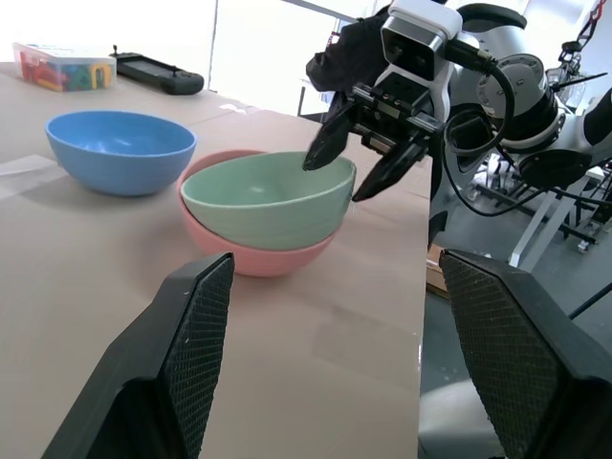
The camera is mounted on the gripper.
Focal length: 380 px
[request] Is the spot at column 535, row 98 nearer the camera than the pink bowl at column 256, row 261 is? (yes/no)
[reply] No.
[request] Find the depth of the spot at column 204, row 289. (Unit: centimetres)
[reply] Approximately 7.8 centimetres.
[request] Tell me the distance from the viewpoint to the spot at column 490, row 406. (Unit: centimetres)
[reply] Approximately 7.7 centimetres.
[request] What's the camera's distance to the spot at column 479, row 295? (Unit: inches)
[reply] Approximately 3.2 inches.
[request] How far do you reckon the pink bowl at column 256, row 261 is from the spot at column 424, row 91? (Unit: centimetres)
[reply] Approximately 19.2 centimetres.
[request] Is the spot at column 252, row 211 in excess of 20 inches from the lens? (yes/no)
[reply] No.
